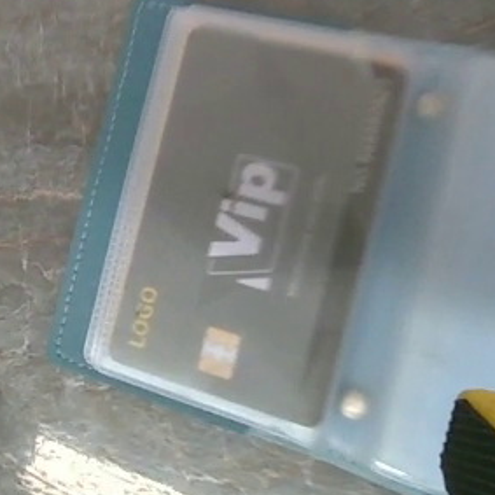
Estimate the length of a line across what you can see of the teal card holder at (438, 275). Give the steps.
True span ≈ 10.2 cm
Opposite edges: (378, 481), (456, 47)
Apparent span = √((456 − 378)² + (481 − 47)²) = 441 px
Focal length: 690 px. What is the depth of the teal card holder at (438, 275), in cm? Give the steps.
Distance from the camera = focal length × true span ÷ apparent span = 690 × 10.2 ÷ 441 = 16.0 cm
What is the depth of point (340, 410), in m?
0.157
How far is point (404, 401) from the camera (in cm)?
15.3
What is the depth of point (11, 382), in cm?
19.5
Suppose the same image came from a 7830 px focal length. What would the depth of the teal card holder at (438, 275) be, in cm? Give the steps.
Distance from the camera = focal length × true span ÷ apparent span = 7830 × 10.2 ÷ 441 = 181.1 cm
